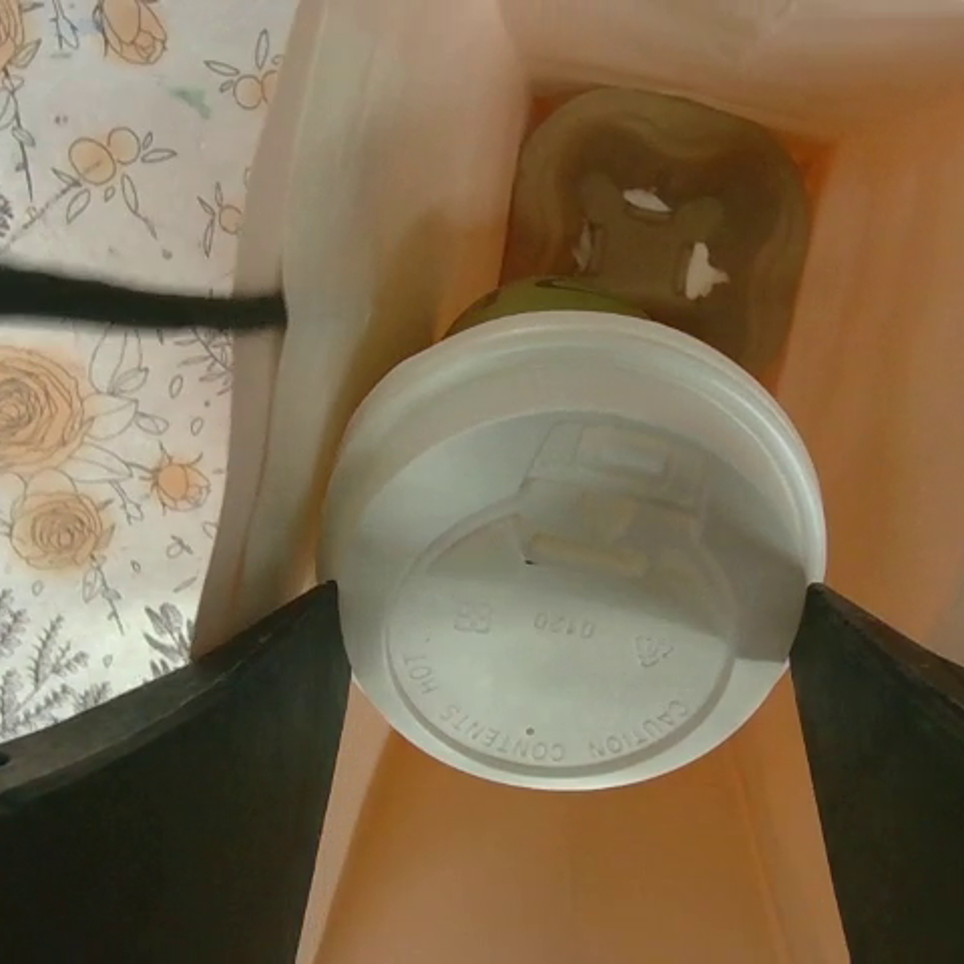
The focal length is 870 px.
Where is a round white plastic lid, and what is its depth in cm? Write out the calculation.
Pixel: (575, 543)
Opposite edges: (320, 550), (824, 550)
Apparent size = 824 - 320 = 504 px
Real size ≈ 7.9 cm
Depth = focal length · real size / apparent size = 870 · 7.9 / 504 = 13.6 cm
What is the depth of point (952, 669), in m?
0.102
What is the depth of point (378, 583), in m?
0.136
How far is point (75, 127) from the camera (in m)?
0.244
